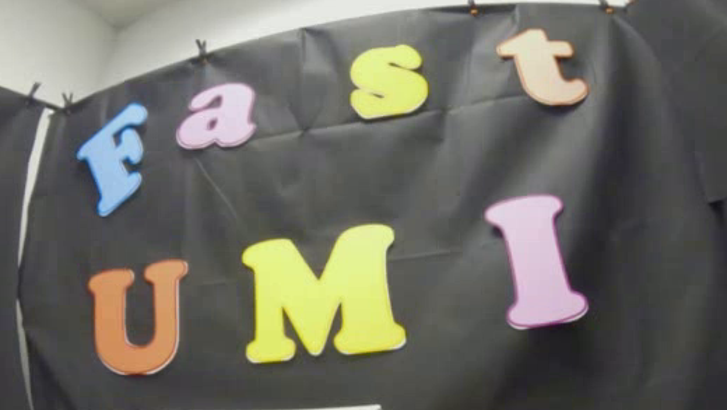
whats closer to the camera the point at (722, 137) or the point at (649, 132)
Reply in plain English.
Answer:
Should be the point at (722, 137).
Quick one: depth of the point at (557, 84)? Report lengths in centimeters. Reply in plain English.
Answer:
Estimated at 96.4 centimeters.
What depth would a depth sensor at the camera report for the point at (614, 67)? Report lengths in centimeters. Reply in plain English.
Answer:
Roughly 94.3 centimeters.
